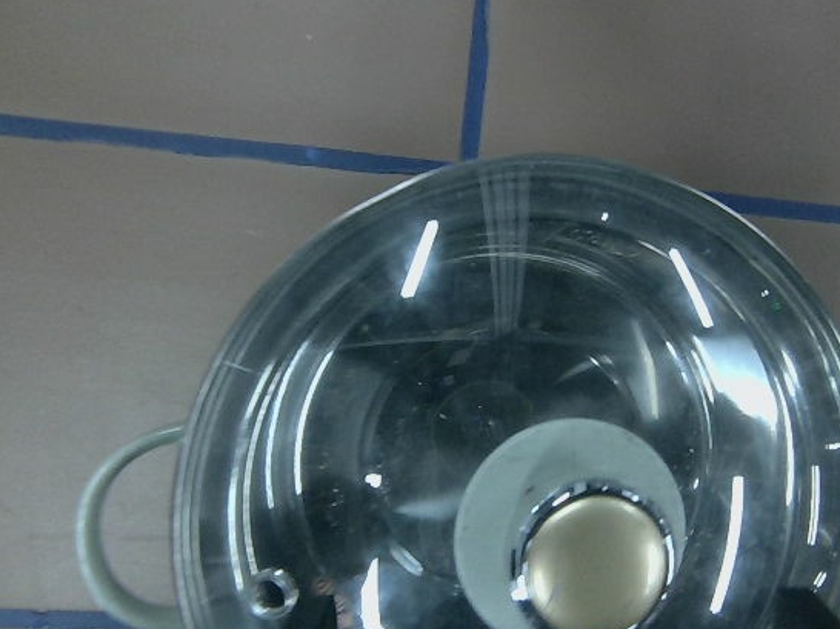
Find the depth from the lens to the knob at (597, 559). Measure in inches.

7.3 in or so.

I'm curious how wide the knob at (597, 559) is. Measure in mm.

About 38 mm.

